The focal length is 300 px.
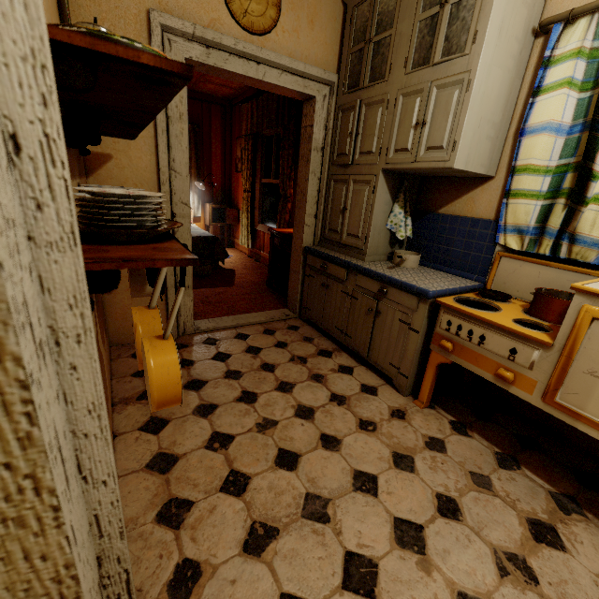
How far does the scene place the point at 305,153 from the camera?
2859 millimetres

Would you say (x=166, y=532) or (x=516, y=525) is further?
(x=516, y=525)

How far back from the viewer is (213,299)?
3.63 meters

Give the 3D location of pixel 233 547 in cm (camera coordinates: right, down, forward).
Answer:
(-26, 97, 117)

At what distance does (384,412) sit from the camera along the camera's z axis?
1.99 meters

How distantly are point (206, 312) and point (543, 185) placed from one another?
3.01m

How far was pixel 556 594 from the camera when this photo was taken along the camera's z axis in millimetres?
1120

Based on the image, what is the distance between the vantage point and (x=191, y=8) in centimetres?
200

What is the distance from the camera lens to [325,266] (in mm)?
2742

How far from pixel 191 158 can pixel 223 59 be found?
4.19 metres

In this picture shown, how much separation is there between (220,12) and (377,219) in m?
1.84

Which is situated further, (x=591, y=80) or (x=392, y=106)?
(x=392, y=106)

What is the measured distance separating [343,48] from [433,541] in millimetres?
3403

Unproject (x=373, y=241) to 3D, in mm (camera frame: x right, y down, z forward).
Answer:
(632, -489, 2545)

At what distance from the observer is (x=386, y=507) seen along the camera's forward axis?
4.52 feet

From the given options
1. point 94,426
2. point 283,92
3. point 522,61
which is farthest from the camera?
point 283,92

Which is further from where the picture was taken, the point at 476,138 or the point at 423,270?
the point at 423,270

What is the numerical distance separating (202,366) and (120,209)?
1689 millimetres

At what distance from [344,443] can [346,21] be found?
3212mm

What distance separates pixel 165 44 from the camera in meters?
1.99

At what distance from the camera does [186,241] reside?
247cm

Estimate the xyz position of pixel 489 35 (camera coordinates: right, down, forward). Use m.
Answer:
(1.03, -1.44, 1.63)

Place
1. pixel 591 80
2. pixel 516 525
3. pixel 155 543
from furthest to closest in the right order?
pixel 591 80 → pixel 516 525 → pixel 155 543
